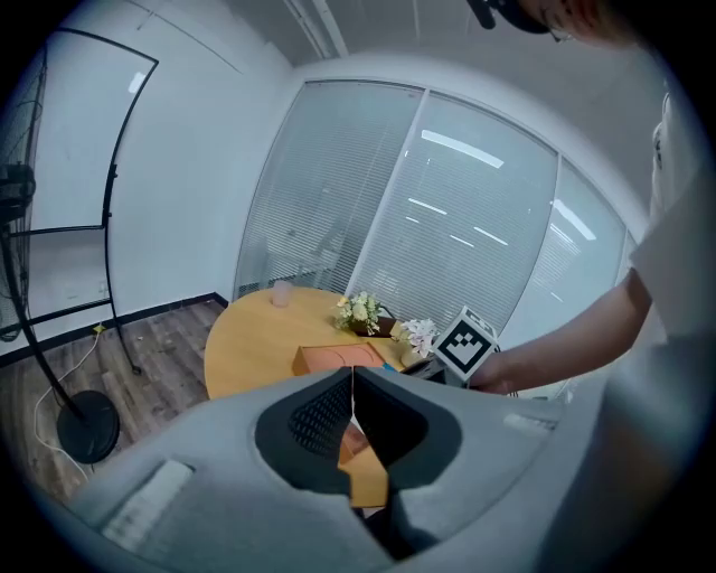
| depth of the container located at 336,359 | 43.8 cm |
